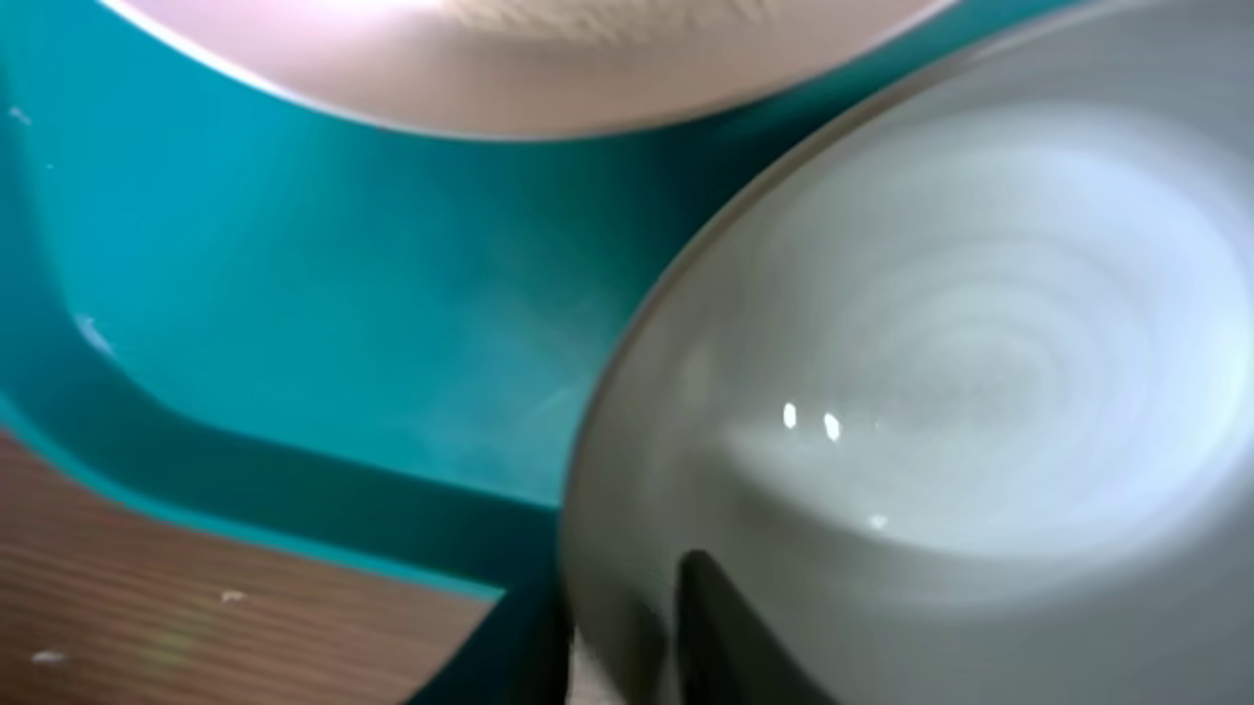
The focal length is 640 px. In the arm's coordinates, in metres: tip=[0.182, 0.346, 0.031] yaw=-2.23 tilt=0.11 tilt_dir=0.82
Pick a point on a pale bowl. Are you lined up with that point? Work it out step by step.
Pale bowl: pixel (941, 373)
Going straight down, the gripper lands at: (641, 452)
Error right in the image ≈ 0.051 m
Error up in the image ≈ 0.024 m
Image right, in the arm's axes = (cos(yaw), sin(yaw)) = (cos(-2.23), sin(-2.23)) = (-0.612, -0.790)
Image up, in the arm's axes = (-sin(yaw), cos(yaw)) = (0.790, -0.612)
Move = error right × image right + error up × image up = 0.051 × (-0.612, -0.790) + 0.024 × (0.790, -0.612) = (-0.012, -0.055) m
Target = tip + move = (0.182, 0.346) + (-0.012, -0.055) = (0.170, 0.291) m
Distance to move = √((-0.012)² + (-0.055)²) = 0.056 m
Lined up (within 0.02 m)? 0.056 ≥ 0.02, so no
